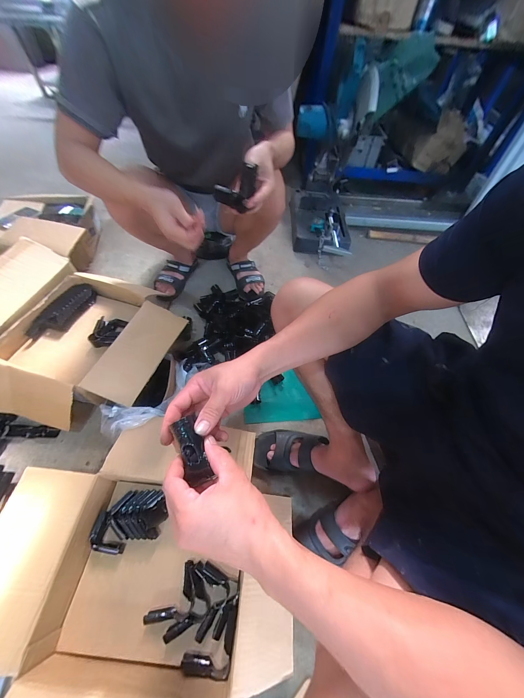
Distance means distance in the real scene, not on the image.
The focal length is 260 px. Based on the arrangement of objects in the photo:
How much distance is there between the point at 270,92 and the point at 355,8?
126.1cm

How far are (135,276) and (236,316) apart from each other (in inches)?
21.17

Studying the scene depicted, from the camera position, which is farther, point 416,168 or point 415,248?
point 416,168

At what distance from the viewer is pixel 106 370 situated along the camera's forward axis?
646 mm

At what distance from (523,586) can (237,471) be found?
332 mm

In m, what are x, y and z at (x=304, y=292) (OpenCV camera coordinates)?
(0.082, -0.108, 0.493)

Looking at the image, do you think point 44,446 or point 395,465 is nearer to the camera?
point 395,465

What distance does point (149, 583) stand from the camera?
1.622ft

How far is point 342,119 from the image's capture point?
1123mm

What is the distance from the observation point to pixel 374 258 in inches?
47.35

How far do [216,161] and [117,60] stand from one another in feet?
0.998

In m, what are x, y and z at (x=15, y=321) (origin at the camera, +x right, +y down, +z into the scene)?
(-0.713, -0.081, 0.741)

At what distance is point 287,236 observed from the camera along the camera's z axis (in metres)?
1.188

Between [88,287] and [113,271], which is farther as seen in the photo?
[113,271]

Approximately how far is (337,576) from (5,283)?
1102 mm

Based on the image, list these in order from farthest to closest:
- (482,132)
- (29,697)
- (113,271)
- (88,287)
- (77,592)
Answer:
(482,132), (113,271), (88,287), (77,592), (29,697)

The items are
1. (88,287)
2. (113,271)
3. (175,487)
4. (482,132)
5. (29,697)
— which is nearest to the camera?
(175,487)

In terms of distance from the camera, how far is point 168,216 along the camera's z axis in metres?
0.493

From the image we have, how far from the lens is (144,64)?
1.878 ft

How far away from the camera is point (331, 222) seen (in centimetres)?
112.7

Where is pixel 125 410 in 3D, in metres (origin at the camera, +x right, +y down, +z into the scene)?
(-0.326, 0.146, 0.609)

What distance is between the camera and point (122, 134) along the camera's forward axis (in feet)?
2.340

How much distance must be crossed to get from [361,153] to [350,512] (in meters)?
1.715
